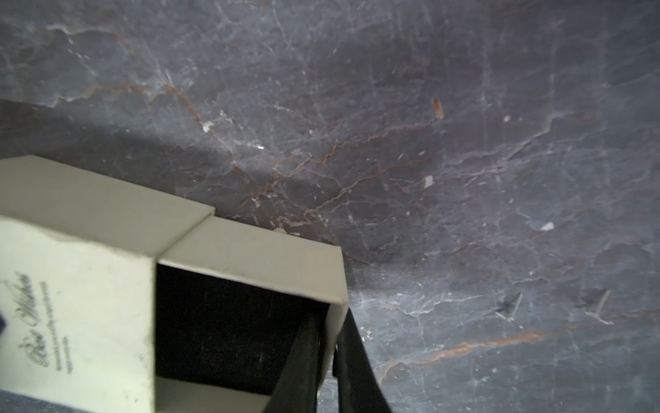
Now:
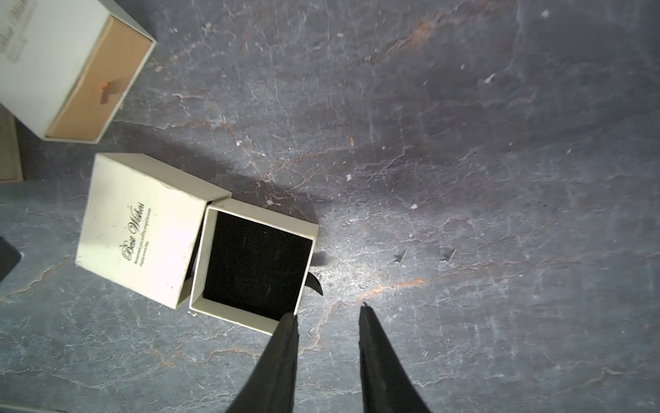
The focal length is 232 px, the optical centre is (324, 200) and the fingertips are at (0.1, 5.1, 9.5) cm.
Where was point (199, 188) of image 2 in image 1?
[140, 225]
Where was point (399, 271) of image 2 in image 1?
[502, 323]
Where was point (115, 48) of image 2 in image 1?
out of view
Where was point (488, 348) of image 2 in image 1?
[619, 410]
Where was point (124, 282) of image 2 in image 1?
[53, 398]
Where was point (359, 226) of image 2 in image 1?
[441, 262]
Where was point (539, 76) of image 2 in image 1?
out of view
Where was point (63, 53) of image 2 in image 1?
out of view
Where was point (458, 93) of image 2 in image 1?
out of view
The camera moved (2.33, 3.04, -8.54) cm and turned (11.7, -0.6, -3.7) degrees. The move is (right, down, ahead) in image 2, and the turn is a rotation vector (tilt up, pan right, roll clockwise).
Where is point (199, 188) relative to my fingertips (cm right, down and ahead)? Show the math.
Match in image 1: (140, 225)
Lens distortion: small
Without the rotation = (140, 225) rotated by (-11.7, 0.6, 3.7) degrees = (134, 262)
Disparity in y = 262 - 188 = 74 px
Pixels from centre = 262 - 200 = 62 px
Depth = (focal length * move down - pixels from centre * move ahead) / disparity = (232 * 3.04 - 62 * (-8.54)) / 74 = (705.28 - (-529.48)) / 74 = 1234.76 / 74 = 16.7 cm
Right of the camera = (x - centre x) * depth / focal length = (199 - 324) * 16.7 / 232 = -9.0 cm
Down from the camera = (y - centre y) * depth / focal length = (188 - 200) * 16.7 / 232 = -0.9 cm
Offset = (right, down, depth) - fingertips = (-9.0, -0.9, 16.7) - (0.1, 5.1, 9.5) = (-9.1, -6.0, 7.2) cm
Would the fingertips close on that exact spot? no
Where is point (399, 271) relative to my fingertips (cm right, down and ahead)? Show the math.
Match in image 1: (502, 323)
Lens distortion: small
Without the rotation = (502, 323) rotated by (-11.7, 0.6, 3.7) degrees = (523, 408)
Disparity in y = 408 - 271 = 137 px
Pixels from centre = 408 - 200 = 208 px
Depth = (focal length * move down - pixels from centre * move ahead) / disparity = (232 * 3.04 - 208 * (-8.54)) / 137 = (705.28 - (-1776.32)) / 137 = 2481.6 / 137 = 18.1 cm
Right of the camera ≈ 5.9 cm
Down from the camera ≈ 5.2 cm
Offset = (right, down, depth) - fingertips = (5.9, 5.2, 18.1) - (0.1, 5.1, 9.5) = (5.8, 0.1, 8.6) cm
Would the fingertips close on that exact spot? no
